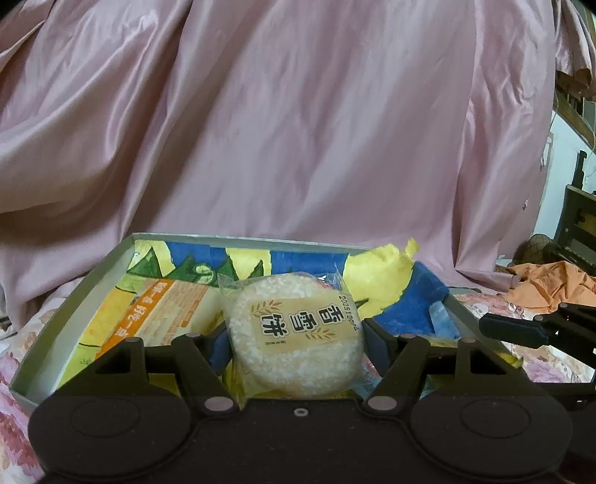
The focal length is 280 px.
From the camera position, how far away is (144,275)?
27.1 centimetres

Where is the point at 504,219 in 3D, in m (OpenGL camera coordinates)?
(0.456, 0.083, -0.500)

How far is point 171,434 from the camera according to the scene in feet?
0.151

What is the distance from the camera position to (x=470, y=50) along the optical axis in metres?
0.355

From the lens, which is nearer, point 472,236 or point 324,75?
point 324,75

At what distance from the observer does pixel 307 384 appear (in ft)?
0.363

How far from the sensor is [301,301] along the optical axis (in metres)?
0.139

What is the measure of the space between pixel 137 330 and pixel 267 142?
0.320m

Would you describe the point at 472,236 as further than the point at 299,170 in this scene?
Yes

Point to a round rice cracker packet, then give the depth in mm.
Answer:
(298,335), 125 mm

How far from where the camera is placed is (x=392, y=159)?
401mm

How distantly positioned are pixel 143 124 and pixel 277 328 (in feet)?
0.873

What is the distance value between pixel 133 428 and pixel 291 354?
3.19 inches

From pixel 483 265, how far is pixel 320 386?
603 mm

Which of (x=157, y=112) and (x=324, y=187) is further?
(x=324, y=187)

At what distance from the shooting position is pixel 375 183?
41.8 cm

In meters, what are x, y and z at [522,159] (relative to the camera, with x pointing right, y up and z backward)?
(0.463, 0.204, -0.416)

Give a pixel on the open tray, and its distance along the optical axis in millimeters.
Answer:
[71,317], 161 millimeters

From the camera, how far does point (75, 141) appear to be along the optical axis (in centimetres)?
17.7
